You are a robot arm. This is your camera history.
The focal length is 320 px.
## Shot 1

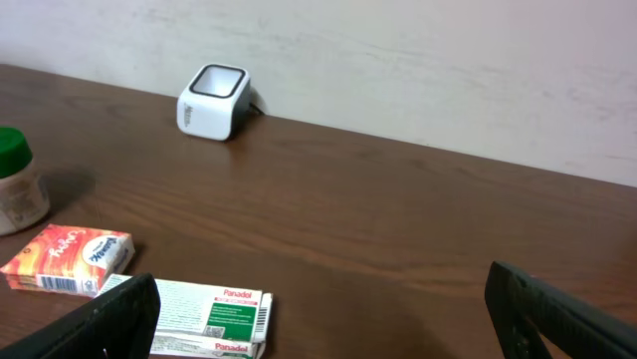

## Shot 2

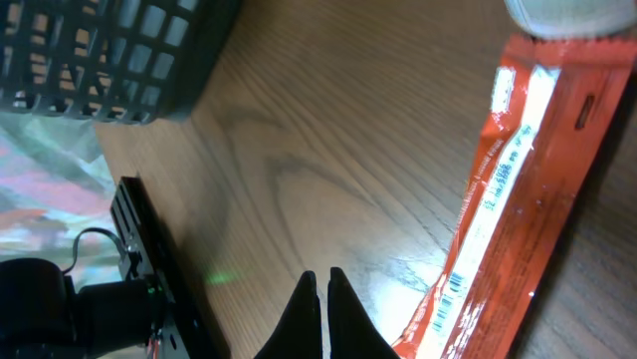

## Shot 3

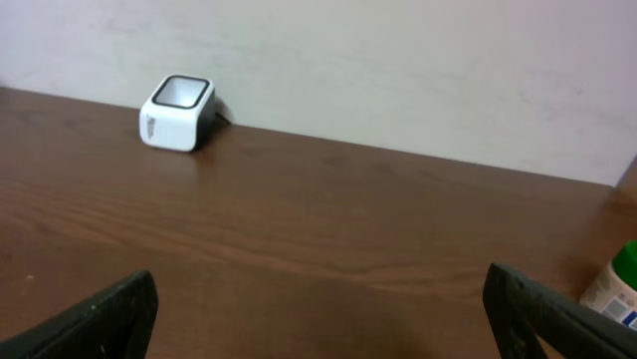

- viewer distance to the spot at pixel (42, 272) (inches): 11
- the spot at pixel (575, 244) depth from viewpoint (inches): 17
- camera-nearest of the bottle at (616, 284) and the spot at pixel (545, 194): bottle at (616, 284)
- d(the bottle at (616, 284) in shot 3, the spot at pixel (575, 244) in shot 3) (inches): 6
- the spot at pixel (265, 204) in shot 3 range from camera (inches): 16
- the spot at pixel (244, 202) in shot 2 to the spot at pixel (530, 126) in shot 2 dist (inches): 9
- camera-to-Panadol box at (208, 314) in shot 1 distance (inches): 9
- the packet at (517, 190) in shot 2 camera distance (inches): 6
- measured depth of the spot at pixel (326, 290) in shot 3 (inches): 12
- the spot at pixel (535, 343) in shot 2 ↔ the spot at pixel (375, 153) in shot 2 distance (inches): 5
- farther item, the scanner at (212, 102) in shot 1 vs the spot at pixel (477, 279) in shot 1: scanner at (212, 102) in shot 1
